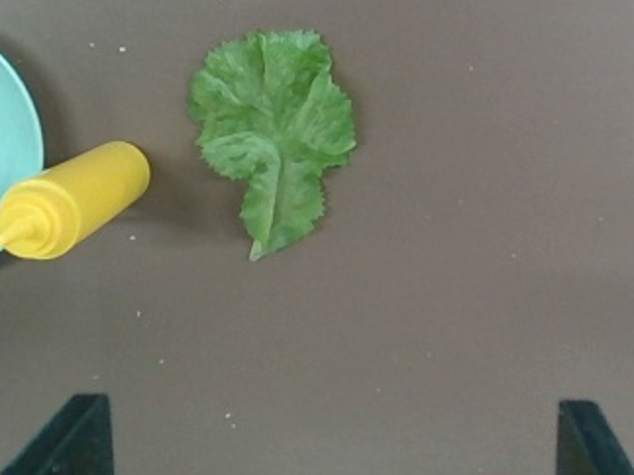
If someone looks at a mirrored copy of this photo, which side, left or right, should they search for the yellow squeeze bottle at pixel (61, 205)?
right

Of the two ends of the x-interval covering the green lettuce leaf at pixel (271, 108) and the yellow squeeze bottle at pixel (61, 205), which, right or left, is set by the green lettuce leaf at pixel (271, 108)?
right

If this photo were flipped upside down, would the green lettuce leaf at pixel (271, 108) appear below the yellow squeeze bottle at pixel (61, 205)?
yes

